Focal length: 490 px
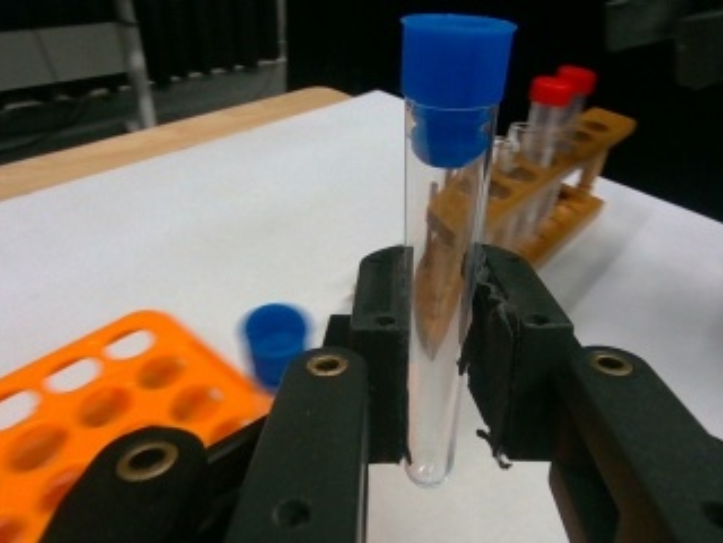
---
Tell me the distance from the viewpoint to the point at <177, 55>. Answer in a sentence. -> Relative to the camera, the point at <177, 55> sits at a depth of 216.5cm.
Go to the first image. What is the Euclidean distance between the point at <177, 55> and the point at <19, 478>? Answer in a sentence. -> Going straight from the point at <177, 55> to the point at <19, 478> covers 234.1cm.
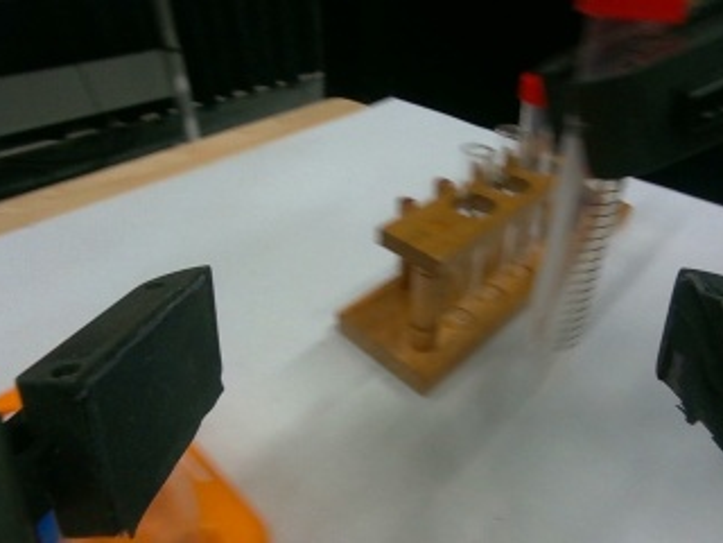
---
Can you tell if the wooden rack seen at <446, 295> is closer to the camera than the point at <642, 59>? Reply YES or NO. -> NO
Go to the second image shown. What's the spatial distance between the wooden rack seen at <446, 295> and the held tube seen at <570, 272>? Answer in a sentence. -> The straight-line distance between the wooden rack seen at <446, 295> and the held tube seen at <570, 272> is 10.6cm.
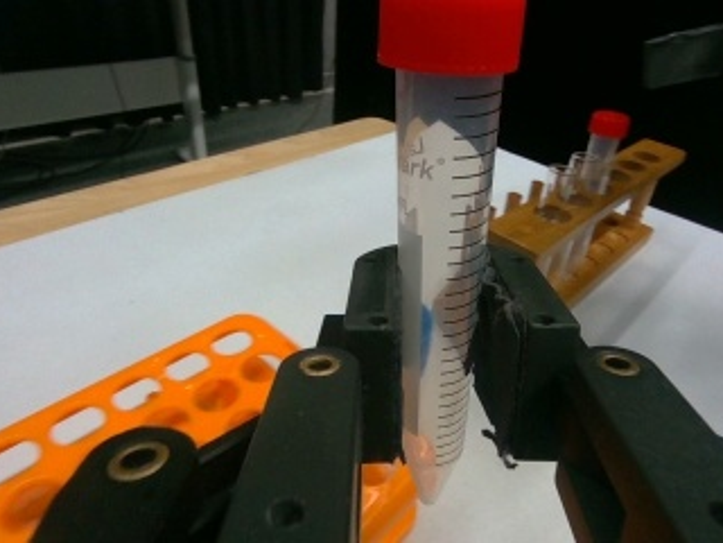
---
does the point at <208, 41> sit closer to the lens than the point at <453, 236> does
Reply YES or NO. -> NO
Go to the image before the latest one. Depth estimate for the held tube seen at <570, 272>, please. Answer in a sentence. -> The held tube seen at <570, 272> appears at a camera distance of 13.0cm.
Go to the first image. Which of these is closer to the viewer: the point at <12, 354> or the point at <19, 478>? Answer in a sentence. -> Looking at the point at <12, 354> and the point at <19, 478>, the camera sits closer to the point at <19, 478>.
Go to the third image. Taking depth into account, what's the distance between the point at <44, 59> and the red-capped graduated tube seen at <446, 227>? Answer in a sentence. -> The real-world distance between the point at <44, 59> and the red-capped graduated tube seen at <446, 227> is approximately 202.9cm.
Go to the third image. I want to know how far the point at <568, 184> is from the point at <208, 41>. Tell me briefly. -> Straight-line distance, the point at <568, 184> to the point at <208, 41>: 219.3cm.
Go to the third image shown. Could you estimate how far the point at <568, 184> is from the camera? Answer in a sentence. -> The distance from the camera to the point at <568, 184> is 28.7cm.
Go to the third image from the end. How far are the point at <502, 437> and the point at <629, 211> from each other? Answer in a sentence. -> Measured point to point, the point at <502, 437> and the point at <629, 211> are 41.9cm apart.
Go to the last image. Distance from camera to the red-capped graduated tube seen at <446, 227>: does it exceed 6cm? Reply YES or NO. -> YES
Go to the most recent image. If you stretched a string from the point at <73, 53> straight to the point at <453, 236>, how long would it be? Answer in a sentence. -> The vector from the point at <73, 53> to the point at <453, 236> has a length of 206.7cm.
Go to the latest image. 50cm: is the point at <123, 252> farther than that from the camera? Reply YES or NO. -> NO
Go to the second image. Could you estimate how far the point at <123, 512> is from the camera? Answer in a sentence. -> The point at <123, 512> is at a depth of 6.7cm.
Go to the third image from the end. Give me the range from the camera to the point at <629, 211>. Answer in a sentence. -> The point at <629, 211> appears at a camera distance of 42.9cm.
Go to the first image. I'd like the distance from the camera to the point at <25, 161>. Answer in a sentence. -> The point at <25, 161> is at a depth of 44.8cm.
